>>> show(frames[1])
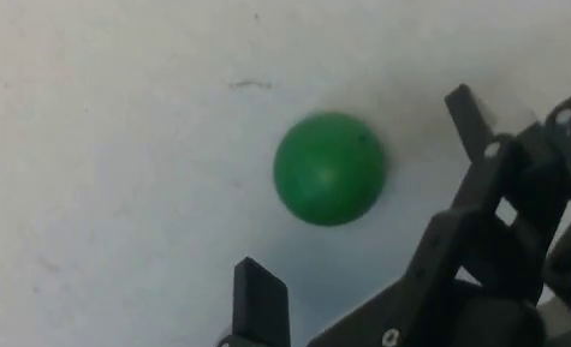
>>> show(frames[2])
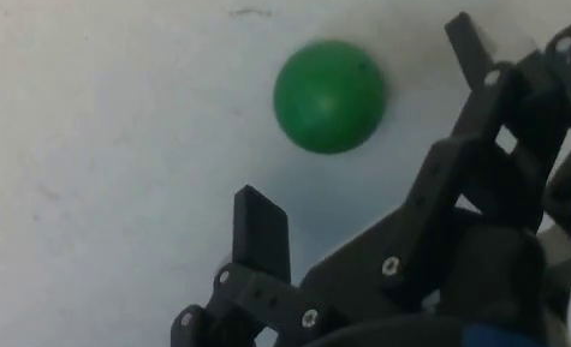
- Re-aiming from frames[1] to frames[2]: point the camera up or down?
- down
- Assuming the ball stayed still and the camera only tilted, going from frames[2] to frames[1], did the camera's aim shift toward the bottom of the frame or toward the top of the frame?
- toward the top of the frame
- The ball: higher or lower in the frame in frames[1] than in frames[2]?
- lower
